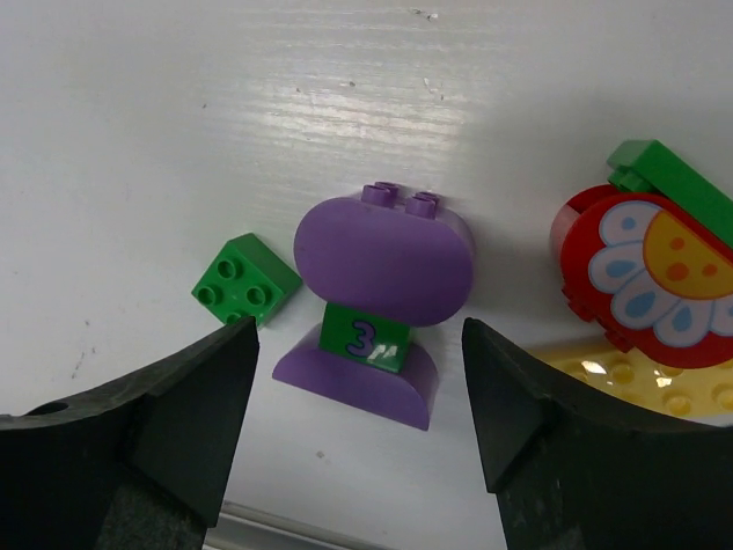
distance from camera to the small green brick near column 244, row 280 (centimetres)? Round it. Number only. 18
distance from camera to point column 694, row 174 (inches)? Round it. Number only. 5
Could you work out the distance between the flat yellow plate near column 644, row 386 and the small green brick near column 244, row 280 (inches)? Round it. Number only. 6
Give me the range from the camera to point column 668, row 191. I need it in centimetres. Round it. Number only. 13
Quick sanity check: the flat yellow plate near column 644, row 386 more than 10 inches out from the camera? no
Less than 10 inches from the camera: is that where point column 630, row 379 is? yes
